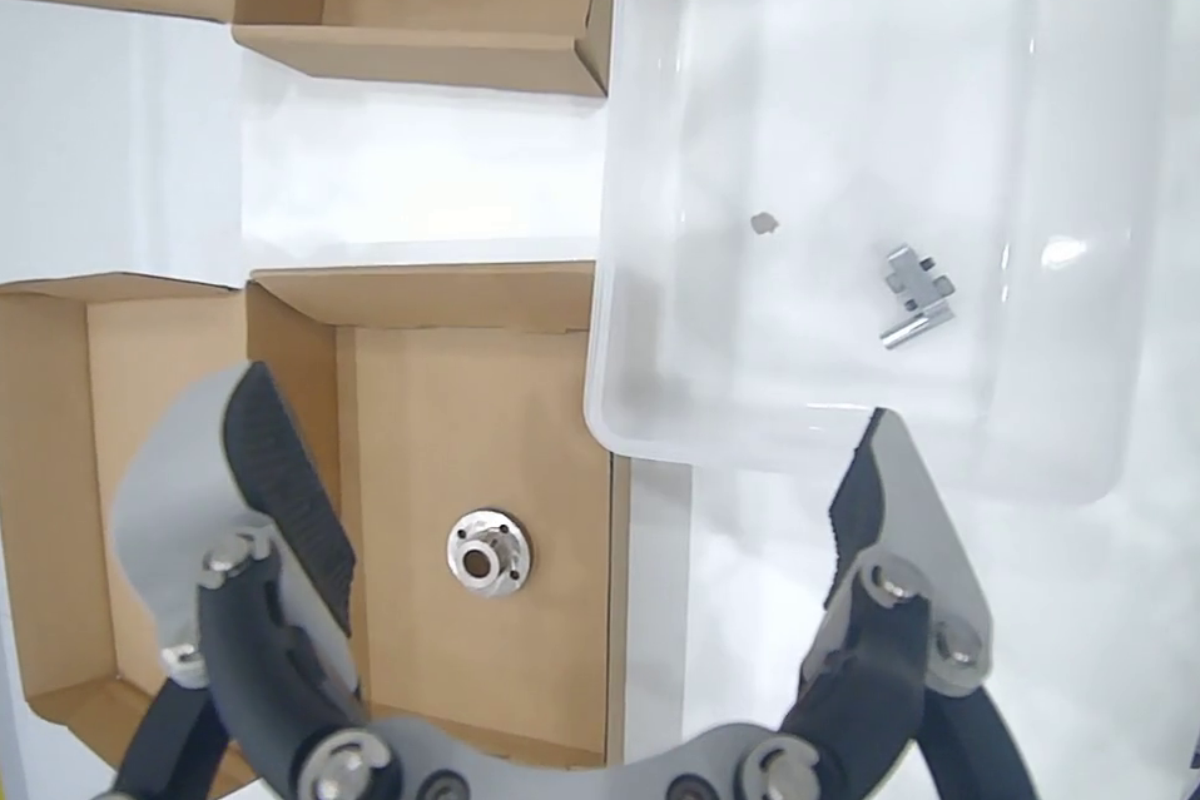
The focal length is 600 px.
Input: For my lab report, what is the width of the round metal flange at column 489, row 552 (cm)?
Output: 5 cm or so.
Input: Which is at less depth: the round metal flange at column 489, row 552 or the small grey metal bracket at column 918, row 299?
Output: I'd say the small grey metal bracket.
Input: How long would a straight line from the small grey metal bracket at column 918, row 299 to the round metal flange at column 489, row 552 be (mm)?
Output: About 266 mm, straight-line.
